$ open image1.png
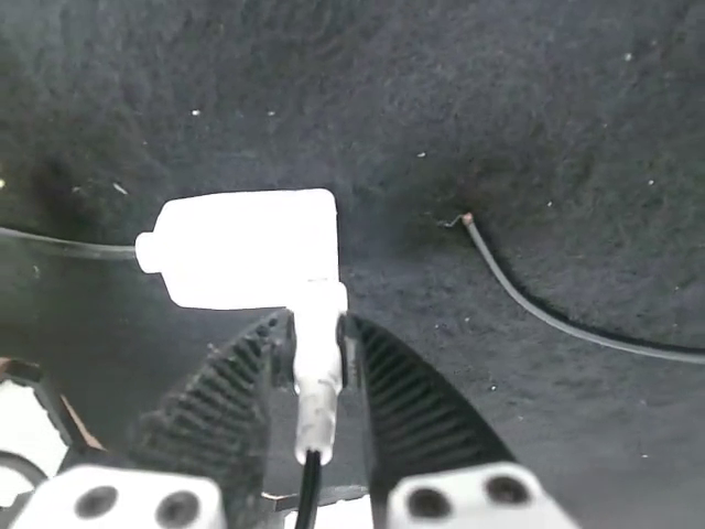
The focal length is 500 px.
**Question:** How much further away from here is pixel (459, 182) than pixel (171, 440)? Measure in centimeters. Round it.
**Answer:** 5 centimetres

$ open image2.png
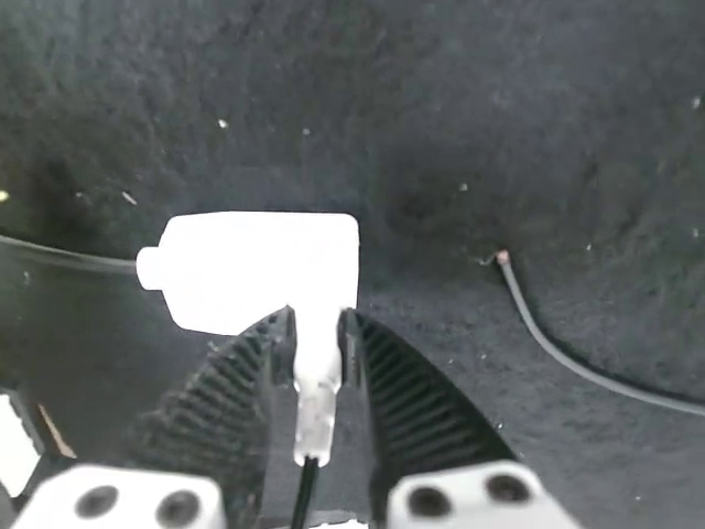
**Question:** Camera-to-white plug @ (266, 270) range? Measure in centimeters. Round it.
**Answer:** 13 centimetres

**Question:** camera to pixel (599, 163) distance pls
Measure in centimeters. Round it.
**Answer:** 12 centimetres

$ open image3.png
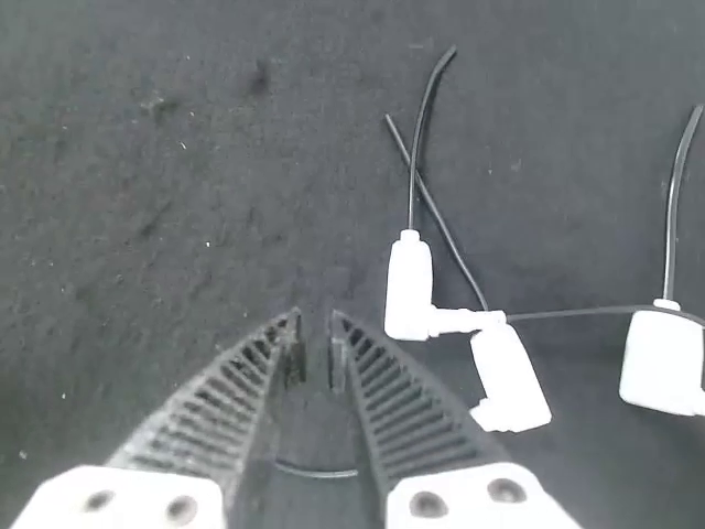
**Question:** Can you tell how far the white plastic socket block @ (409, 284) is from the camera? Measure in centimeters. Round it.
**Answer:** 25 centimetres

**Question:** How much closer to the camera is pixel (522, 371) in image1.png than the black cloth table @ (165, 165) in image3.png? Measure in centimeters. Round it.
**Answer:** 10 centimetres

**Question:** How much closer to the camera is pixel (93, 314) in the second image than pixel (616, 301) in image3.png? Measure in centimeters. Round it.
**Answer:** 12 centimetres

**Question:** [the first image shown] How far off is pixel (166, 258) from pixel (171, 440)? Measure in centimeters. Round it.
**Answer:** 7 centimetres

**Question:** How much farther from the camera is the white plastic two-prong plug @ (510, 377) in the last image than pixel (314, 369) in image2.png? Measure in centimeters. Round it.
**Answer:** 13 centimetres

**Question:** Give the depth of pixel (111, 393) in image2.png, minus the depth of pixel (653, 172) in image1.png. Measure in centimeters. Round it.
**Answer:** 5 centimetres

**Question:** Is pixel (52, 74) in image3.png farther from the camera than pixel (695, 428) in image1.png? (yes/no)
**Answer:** yes

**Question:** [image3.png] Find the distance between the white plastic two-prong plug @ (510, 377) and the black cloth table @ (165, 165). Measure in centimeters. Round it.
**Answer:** 22 centimetres

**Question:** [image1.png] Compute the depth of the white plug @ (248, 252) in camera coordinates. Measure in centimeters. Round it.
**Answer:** 14 centimetres

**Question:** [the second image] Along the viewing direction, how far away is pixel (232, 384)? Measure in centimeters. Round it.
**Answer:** 10 centimetres

